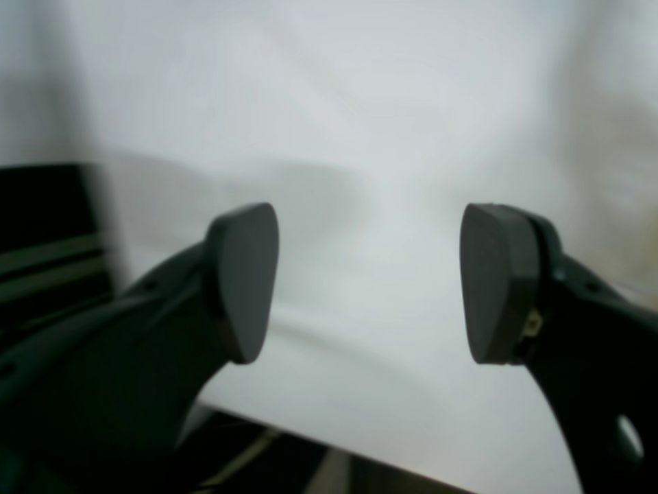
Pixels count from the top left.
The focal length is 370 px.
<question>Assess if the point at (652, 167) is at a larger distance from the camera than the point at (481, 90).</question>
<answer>No</answer>
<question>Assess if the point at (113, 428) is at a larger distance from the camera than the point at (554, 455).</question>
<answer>No</answer>
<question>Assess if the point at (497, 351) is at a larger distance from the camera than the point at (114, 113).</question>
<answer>No</answer>
